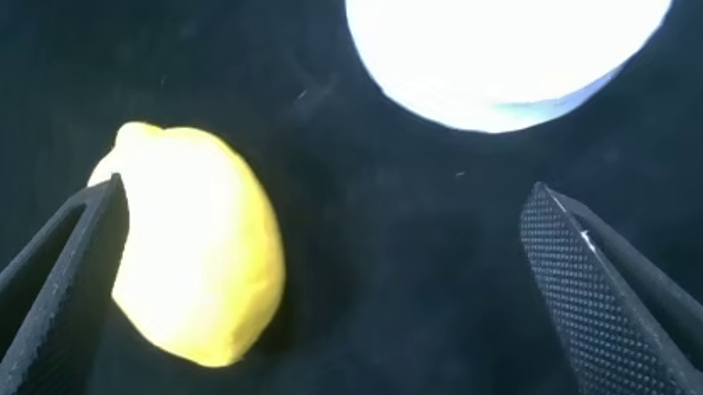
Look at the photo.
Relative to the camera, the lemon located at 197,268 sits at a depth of 16cm.
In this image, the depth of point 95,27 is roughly 23cm.
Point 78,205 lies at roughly 10cm from the camera.
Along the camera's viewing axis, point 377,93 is 21cm out.
